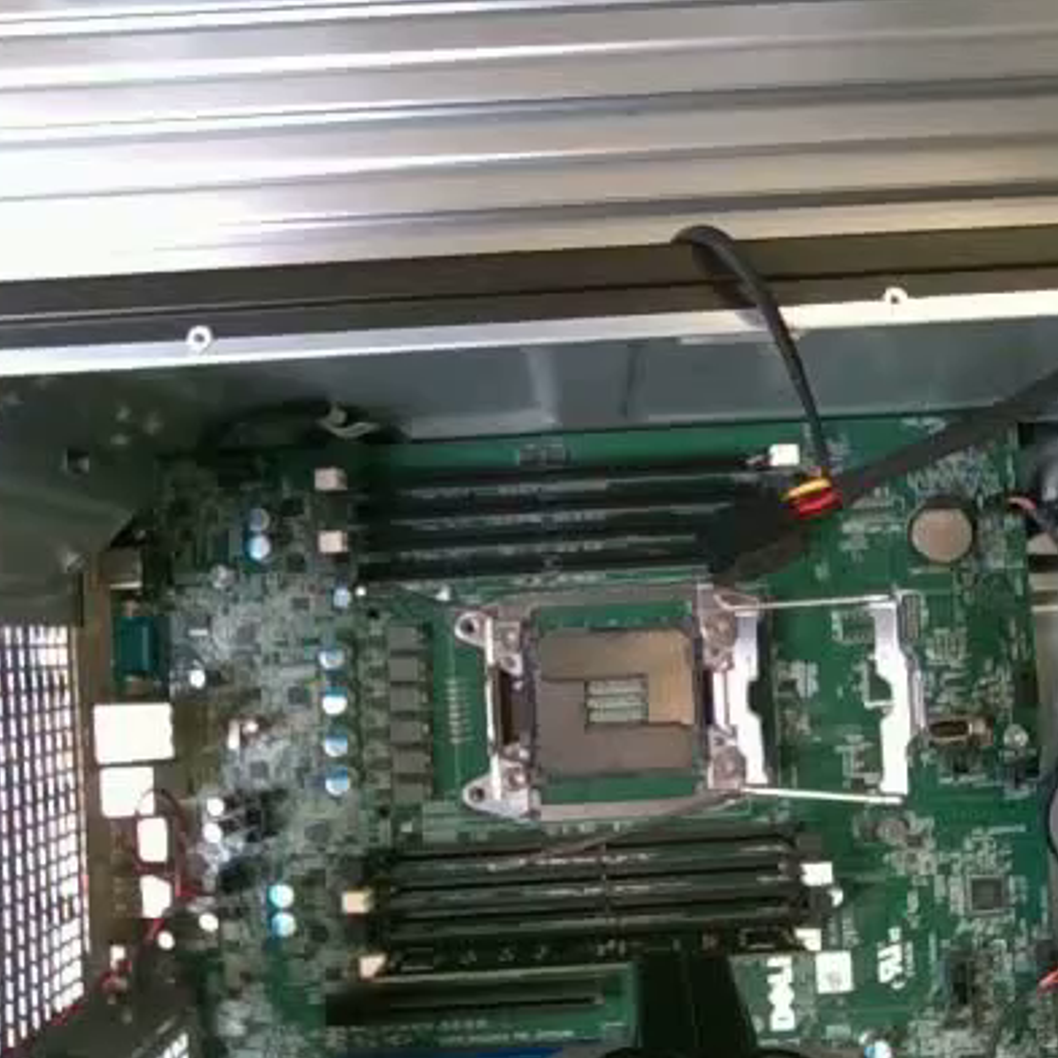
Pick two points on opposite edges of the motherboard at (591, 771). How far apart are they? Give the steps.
Physical size ≈ 28.6 cm
Edges: (173, 808), (1031, 733)
Size in pixels = √((1031 − 173)² + (808 − 733)²) = 861 px
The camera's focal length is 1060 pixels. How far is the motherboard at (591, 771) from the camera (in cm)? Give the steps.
Depth = focal length × physical size ÷ size in pixels = 1060 × 28.6 ÷ 861 = 35.2 cm
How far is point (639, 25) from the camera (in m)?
0.39
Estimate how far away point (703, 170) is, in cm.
37.8
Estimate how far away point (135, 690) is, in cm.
34.5
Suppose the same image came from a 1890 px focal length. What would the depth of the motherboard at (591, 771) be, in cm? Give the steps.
Depth = focal length × physical size ÷ size in pixels = 1890 × 28.6 ÷ 861 = 62.8 cm
